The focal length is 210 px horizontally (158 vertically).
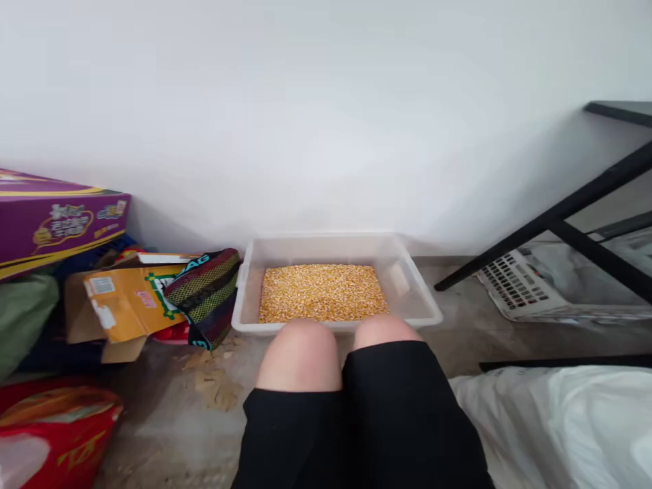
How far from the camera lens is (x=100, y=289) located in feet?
1.342

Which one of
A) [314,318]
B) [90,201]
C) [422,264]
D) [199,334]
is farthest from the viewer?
[422,264]

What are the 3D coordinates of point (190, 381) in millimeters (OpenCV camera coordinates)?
(-421, 564, 623)

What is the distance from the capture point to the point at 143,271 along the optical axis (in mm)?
505

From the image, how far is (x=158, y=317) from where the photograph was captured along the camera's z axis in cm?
47.1

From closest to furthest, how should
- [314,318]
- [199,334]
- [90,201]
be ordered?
1. [90,201]
2. [199,334]
3. [314,318]

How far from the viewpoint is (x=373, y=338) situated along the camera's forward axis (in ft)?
1.196

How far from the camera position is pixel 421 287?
0.603m

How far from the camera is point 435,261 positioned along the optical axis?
3.429ft

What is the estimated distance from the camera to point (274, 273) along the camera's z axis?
0.862 meters

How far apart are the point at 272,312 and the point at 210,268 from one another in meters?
0.286

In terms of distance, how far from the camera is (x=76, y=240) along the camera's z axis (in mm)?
373

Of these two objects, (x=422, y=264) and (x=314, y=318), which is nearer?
(x=314, y=318)

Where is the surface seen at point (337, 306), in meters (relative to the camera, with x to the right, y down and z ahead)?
(0.034, 0.275, 0.723)

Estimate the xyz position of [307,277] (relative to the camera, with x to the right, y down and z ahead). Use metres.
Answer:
(-0.075, 0.166, 0.810)

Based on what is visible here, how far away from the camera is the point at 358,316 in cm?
72.5

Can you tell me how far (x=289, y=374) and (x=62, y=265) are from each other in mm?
615

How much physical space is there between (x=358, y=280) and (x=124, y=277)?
2.393 feet

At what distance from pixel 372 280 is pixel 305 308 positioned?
0.324 metres

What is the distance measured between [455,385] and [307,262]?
0.660m

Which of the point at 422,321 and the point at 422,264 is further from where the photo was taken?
the point at 422,264

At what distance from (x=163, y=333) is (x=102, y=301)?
16.9 cm

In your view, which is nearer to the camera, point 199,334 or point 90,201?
point 90,201
